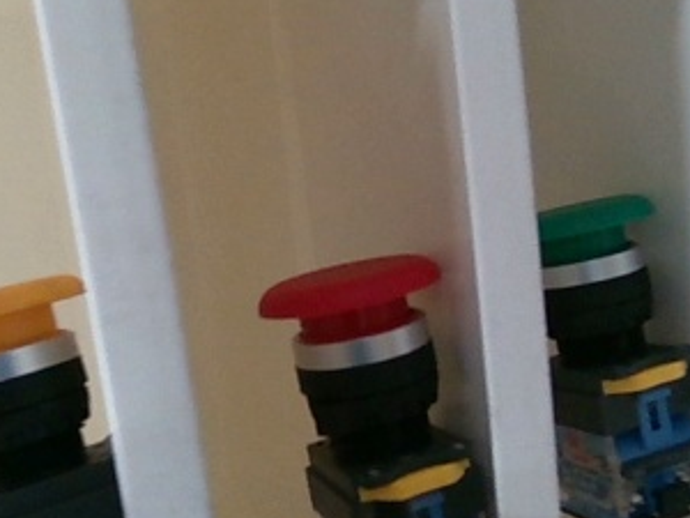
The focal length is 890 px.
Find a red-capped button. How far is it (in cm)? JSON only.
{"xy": [346, 302], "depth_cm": 17.7}
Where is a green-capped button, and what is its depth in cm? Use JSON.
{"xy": [585, 229], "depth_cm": 21.6}
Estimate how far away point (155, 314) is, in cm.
12.6
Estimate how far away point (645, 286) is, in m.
0.216
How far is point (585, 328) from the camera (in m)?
0.217
